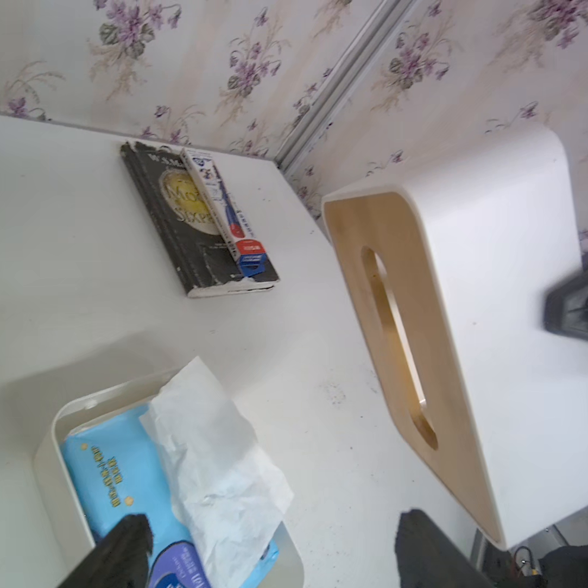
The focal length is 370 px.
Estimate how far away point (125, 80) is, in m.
0.481
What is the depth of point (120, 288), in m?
0.367
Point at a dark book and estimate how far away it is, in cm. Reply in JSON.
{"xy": [209, 272], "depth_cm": 43.4}
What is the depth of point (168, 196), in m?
0.464
